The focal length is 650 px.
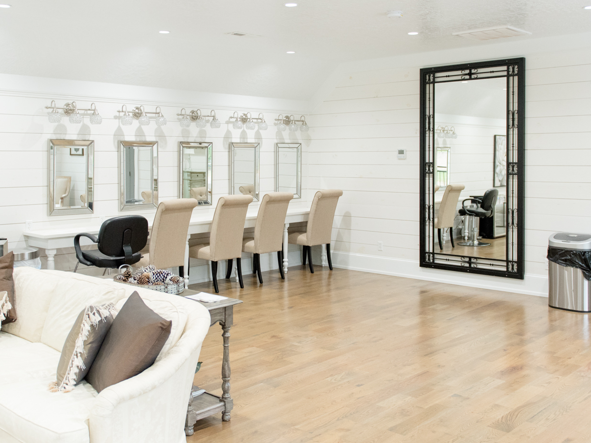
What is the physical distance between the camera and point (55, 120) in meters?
6.05

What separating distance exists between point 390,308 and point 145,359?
12.4ft

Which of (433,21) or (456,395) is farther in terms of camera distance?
(433,21)

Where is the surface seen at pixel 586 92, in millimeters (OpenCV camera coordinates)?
(2757, -1229, 6283)

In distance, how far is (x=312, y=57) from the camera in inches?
295

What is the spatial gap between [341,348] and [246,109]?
3965 mm

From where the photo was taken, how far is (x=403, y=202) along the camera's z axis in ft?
25.2

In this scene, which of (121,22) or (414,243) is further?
(414,243)

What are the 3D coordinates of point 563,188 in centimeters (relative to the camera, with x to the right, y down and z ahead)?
(261, -32, 647)

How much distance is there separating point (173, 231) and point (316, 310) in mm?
1536

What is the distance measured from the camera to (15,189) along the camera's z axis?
5778 mm

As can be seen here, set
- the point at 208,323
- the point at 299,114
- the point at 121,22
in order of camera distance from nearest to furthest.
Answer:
1. the point at 208,323
2. the point at 121,22
3. the point at 299,114

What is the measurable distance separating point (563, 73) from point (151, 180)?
14.1 feet

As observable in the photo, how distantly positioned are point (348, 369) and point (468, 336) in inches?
51.9

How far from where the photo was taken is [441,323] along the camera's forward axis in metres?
5.58

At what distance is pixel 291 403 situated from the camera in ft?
12.2

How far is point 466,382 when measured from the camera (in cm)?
413

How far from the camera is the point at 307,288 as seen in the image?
6993 millimetres

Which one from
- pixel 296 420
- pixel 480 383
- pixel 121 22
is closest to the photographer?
pixel 296 420

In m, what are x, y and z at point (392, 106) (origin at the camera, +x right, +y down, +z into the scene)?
(1.14, -1.35, 7.71)

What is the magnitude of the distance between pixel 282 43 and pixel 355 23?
3.77ft

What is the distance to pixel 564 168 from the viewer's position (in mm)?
6449

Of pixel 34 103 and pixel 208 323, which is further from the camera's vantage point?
pixel 34 103
